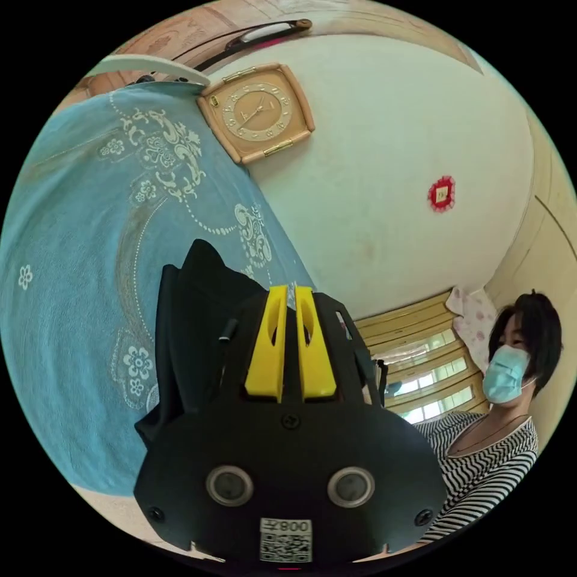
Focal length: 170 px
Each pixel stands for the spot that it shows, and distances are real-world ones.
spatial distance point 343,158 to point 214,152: 58.2 centimetres.
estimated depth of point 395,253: 115.1 centimetres.
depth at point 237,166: 54.4 centimetres.
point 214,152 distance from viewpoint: 40.3 centimetres.
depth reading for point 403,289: 156.2 centimetres.
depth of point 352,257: 118.2 centimetres.
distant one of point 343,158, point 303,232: Point 303,232.
